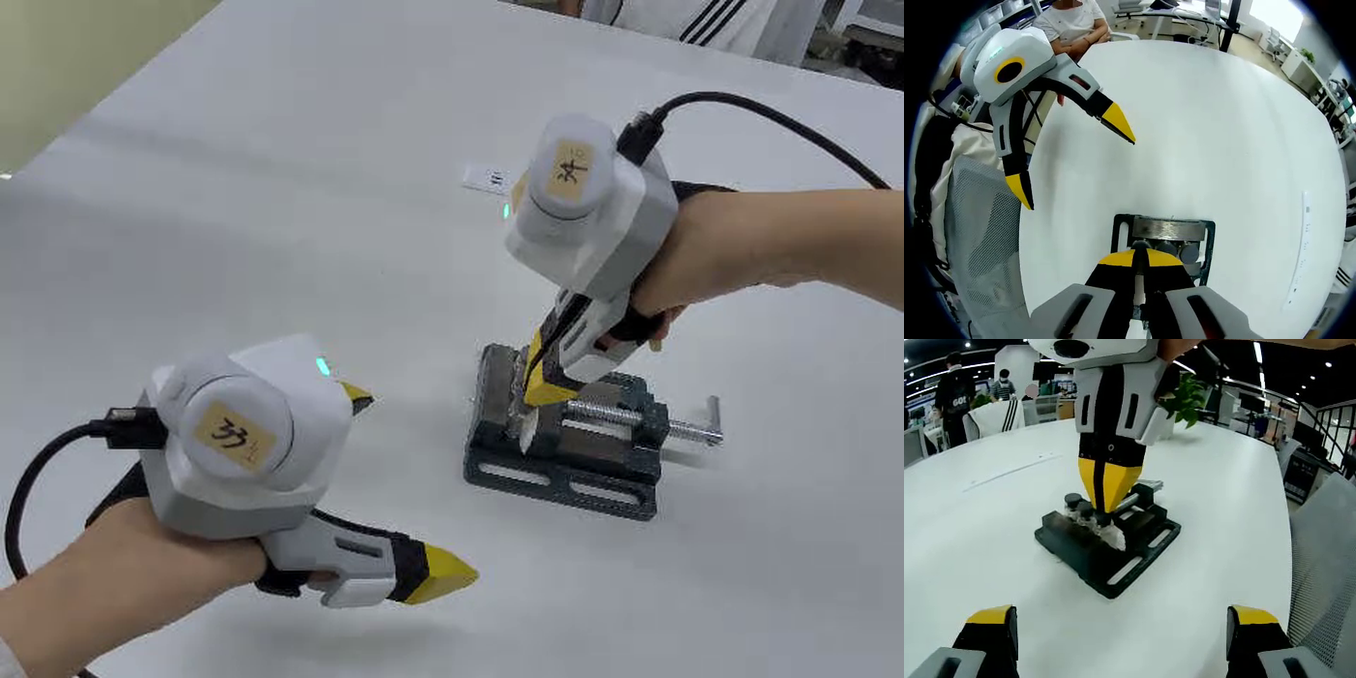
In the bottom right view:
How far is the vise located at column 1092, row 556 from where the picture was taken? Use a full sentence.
The vise located at column 1092, row 556 has a depth from the camera of 17.4 centimetres.
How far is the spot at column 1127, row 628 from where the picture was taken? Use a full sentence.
The spot at column 1127, row 628 has a depth from the camera of 15.4 centimetres.
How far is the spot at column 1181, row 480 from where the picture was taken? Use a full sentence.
The spot at column 1181, row 480 has a depth from the camera of 43.7 centimetres.
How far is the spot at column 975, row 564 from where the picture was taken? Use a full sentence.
The spot at column 975, row 564 has a depth from the camera of 18.5 centimetres.
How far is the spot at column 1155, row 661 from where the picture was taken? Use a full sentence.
The spot at column 1155, row 661 has a depth from the camera of 12.9 centimetres.
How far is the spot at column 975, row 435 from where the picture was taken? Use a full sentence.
The spot at column 975, row 435 has a depth from the camera of 74.9 centimetres.
